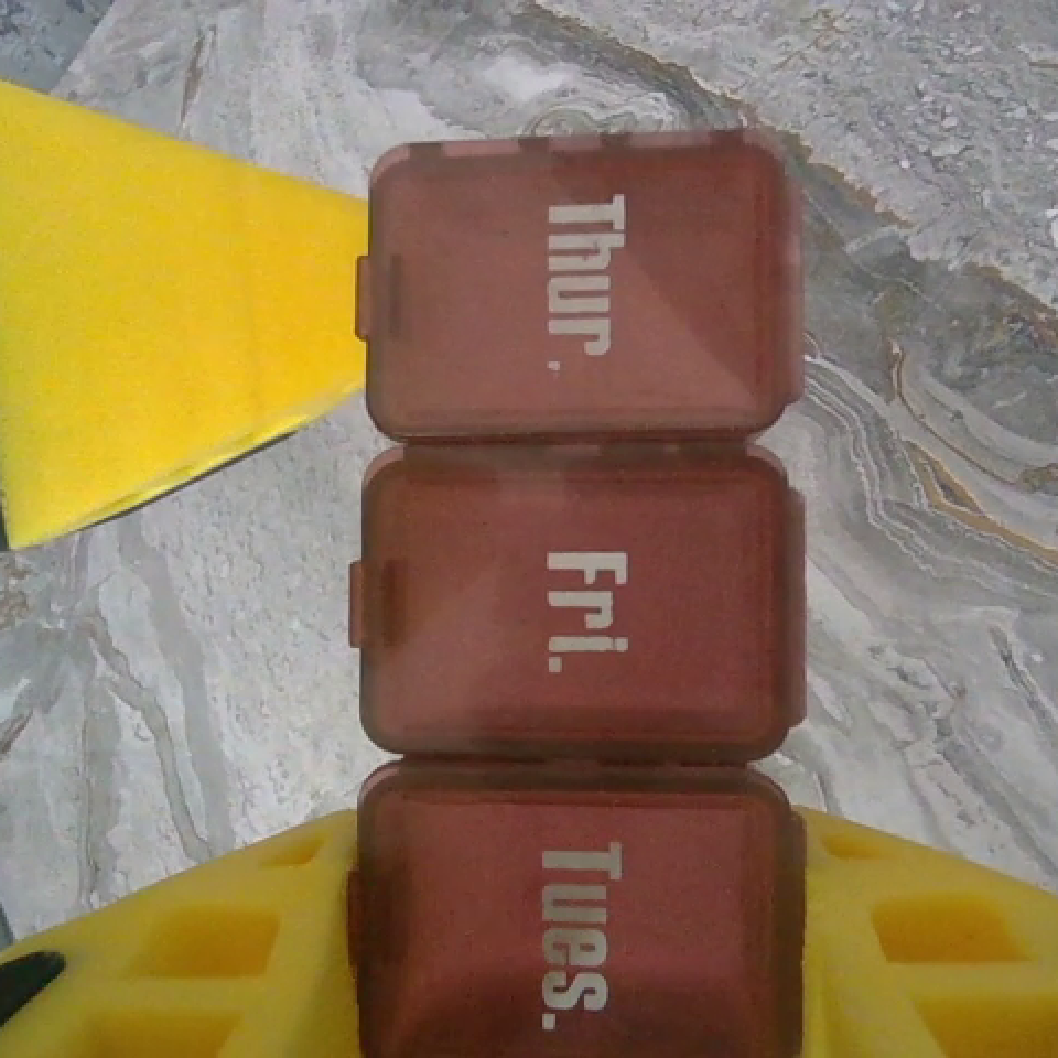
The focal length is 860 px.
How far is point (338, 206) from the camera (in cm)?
9.4
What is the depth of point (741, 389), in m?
0.075
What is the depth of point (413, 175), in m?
0.079
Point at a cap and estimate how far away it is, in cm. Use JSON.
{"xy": [569, 285], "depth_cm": 7.7}
